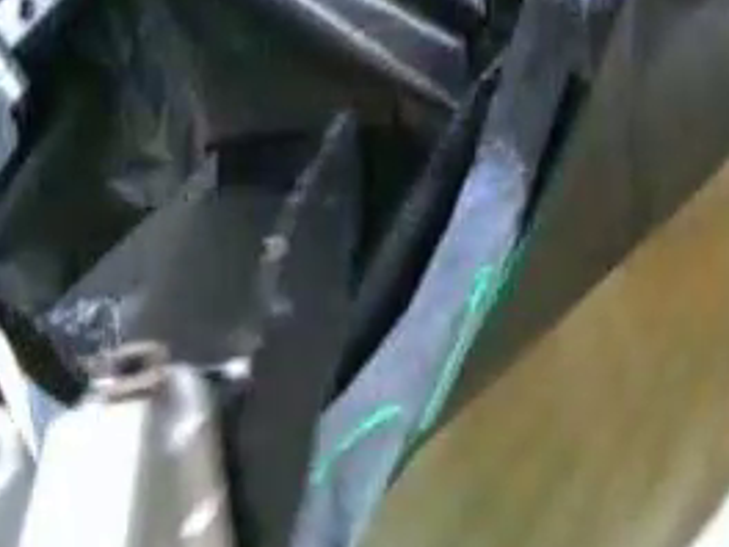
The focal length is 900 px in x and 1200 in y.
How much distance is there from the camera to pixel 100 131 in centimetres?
28.9

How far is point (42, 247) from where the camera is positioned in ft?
0.911

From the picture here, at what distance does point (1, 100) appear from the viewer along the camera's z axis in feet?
0.833

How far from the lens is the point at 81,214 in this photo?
28.5 centimetres

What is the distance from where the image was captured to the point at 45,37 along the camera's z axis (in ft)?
0.903

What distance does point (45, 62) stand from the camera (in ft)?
0.914
